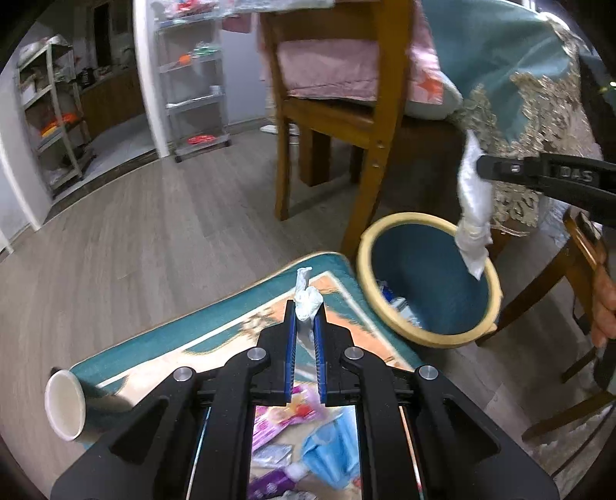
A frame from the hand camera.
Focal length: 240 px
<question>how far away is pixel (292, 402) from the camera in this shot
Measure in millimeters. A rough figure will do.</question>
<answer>The camera is separated from pixel (292, 402) by 222 millimeters.</answer>
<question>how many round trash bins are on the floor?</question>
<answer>just one</answer>
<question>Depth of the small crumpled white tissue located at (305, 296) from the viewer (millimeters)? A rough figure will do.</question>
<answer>The small crumpled white tissue located at (305, 296) sits 117 millimeters from the camera.</answer>
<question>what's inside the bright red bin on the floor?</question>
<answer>the bin isn't red, it's dark blue inside with a cream rim, and there's a bit of litter at the bottom.</answer>
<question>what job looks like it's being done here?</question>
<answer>clearing trash off the table</answer>
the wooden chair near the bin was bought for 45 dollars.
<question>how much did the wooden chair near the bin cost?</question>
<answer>it cost 45 dollars.</answer>
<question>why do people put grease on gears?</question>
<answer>it cuts down friction and wear so the gears run smoothly and last longer.</answer>
